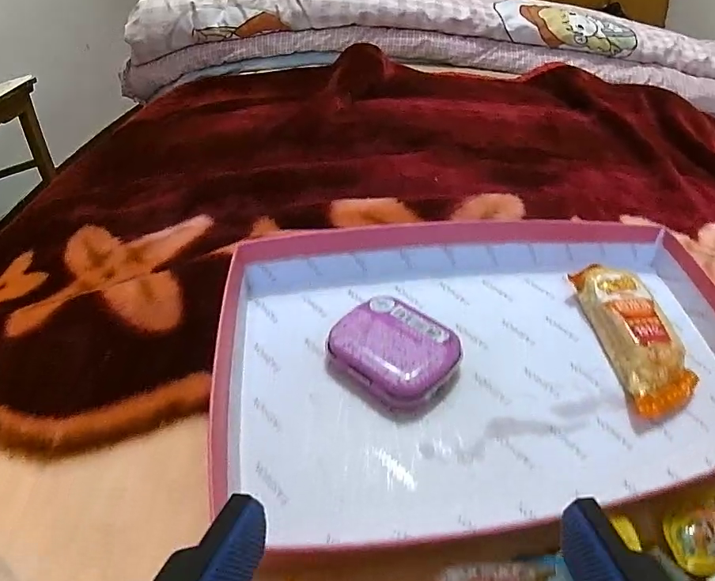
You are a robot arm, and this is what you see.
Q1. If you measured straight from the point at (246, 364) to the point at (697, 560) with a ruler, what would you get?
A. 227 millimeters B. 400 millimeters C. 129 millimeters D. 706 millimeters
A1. A. 227 millimeters

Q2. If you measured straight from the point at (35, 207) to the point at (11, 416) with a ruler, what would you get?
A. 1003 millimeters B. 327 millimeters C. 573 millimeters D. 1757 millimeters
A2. B. 327 millimeters

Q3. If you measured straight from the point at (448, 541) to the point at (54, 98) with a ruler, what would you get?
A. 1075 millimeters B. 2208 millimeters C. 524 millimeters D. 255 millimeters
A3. B. 2208 millimeters

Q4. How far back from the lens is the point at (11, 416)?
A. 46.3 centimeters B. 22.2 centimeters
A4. B. 22.2 centimeters

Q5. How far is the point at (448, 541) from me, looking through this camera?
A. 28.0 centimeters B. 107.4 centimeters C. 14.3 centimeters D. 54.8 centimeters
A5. C. 14.3 centimeters

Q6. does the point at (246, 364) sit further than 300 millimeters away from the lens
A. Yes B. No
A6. B. No

